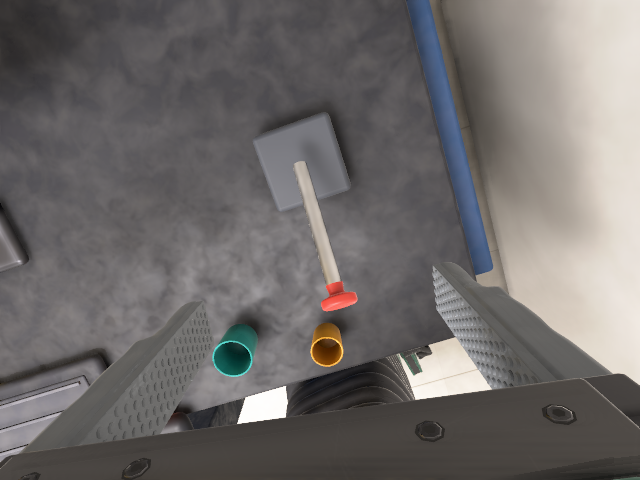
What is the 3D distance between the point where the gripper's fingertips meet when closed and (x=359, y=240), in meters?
0.460

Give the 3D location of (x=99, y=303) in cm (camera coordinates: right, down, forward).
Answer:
(-39.4, 11.3, 67.3)

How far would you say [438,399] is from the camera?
2.72 inches

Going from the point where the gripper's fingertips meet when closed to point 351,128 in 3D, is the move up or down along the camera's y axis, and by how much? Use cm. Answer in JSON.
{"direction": "up", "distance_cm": 20.8}

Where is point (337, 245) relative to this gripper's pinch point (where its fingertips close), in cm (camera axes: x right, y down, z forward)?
(3.0, -2.2, 45.7)

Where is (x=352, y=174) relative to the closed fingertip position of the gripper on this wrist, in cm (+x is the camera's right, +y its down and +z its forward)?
(5.3, -13.8, 42.9)

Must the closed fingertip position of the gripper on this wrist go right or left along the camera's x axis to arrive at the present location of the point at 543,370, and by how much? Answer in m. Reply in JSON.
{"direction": "right", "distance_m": 0.053}

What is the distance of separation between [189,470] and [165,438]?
12 millimetres

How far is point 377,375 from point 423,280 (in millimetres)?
270

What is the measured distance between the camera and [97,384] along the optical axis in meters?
0.119

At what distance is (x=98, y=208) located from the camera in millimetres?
633

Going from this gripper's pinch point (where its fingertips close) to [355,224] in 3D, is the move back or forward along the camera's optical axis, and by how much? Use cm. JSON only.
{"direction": "forward", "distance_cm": 44.8}

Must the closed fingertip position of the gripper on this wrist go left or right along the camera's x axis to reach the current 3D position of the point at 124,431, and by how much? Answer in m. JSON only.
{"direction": "left", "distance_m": 0.057}

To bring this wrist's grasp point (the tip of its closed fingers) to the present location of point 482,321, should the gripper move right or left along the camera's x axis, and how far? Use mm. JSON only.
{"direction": "right", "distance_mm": 51}

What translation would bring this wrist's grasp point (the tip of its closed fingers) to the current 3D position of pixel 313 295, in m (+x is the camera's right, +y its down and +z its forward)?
(-0.011, 0.066, 0.479)

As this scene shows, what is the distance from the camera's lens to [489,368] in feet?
0.392

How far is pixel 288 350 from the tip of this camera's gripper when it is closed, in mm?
536

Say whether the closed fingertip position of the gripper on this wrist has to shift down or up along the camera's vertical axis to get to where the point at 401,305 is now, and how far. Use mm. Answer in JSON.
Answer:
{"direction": "down", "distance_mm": 83}

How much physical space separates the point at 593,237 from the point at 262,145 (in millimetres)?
806

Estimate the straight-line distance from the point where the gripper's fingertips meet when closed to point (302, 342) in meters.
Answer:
0.525
